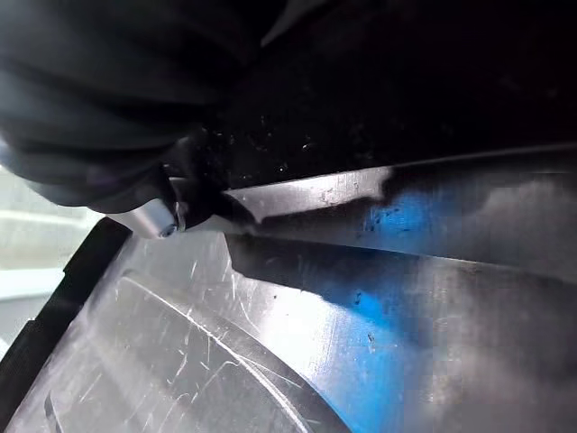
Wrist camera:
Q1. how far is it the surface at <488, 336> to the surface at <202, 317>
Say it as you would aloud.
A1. Ten centimetres.

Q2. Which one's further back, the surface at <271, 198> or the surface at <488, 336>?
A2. The surface at <271, 198>.

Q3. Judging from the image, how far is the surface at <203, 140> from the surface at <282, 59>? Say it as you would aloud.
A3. Six centimetres.

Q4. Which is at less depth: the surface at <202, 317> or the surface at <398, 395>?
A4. The surface at <398, 395>.

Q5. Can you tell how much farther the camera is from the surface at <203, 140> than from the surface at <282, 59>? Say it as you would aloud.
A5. Five centimetres.

